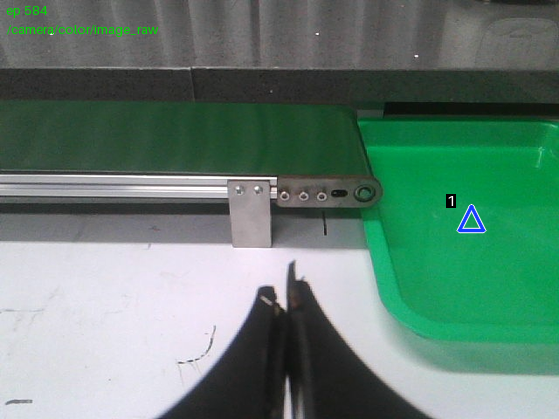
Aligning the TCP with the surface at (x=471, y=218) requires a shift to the right.
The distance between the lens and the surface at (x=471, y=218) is 15.9 inches.
